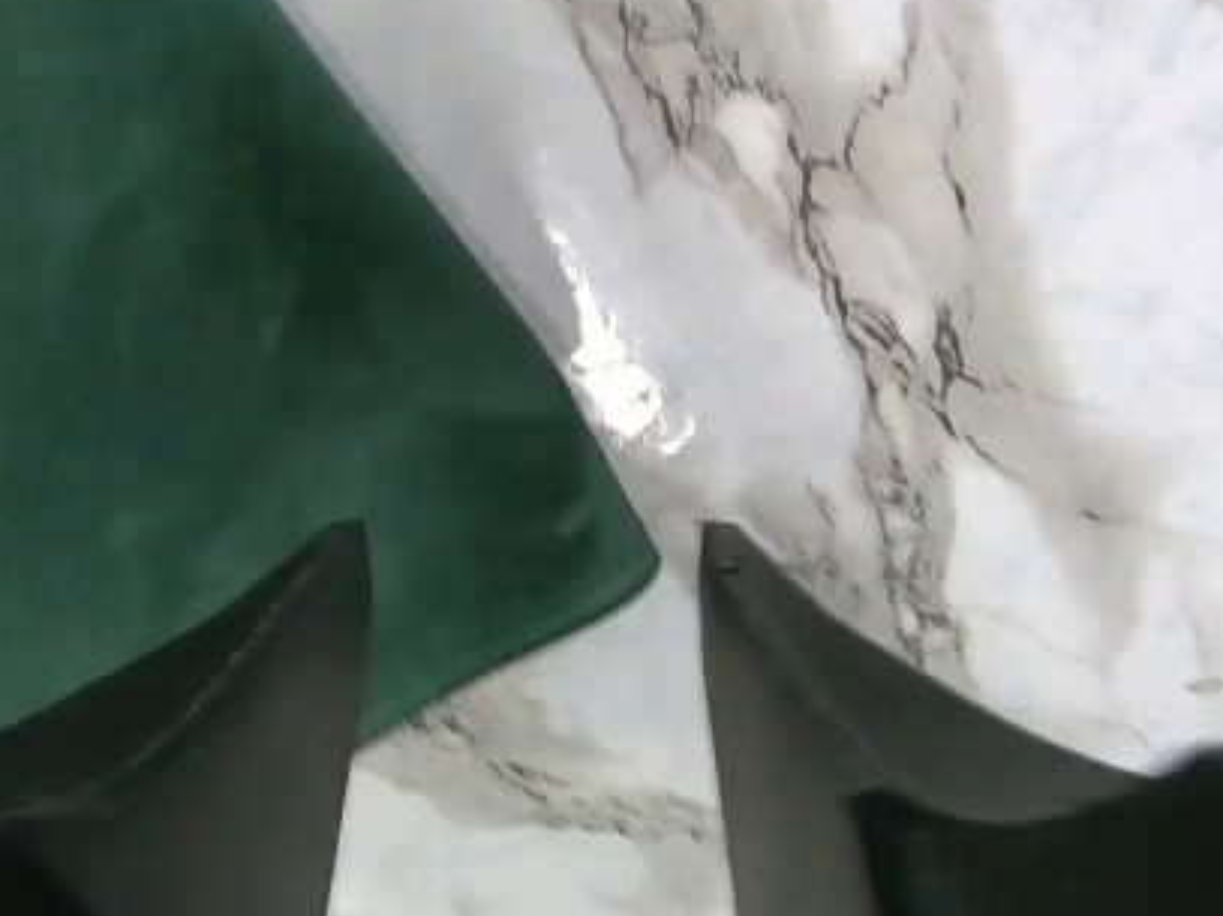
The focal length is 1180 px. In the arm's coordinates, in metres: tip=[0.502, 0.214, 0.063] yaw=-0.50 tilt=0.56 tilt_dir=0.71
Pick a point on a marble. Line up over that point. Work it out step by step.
Marble: at (969, 88)
Going straight down, the gripper lands at: (484, 432)
Offset right in the image ≈ 0.077 m
Offset up in the image ≈ 0.051 m
Image right, in the arm's axes = (cos(yaw), sin(yaw)) = (cos(-0.50), sin(-0.50)) = (0.878, -0.479)
Image up, in the arm's axes = (-sin(yaw), cos(yaw)) = (0.479, 0.878)
Move = offset right * image right + offset up * image up = 0.077 * (0.878, -0.479) + 0.051 * (0.479, 0.878) = (0.092, 0.008) m
New position = tip + move = (0.502, 0.214) + (0.092, 0.008) = (0.594, 0.222) m
Distance to move = sqrt(0.092^2 + 0.008^2) = 0.092 m
Lined up to begin with (within 0.02 m)? 0.092 >= 0.02, so no
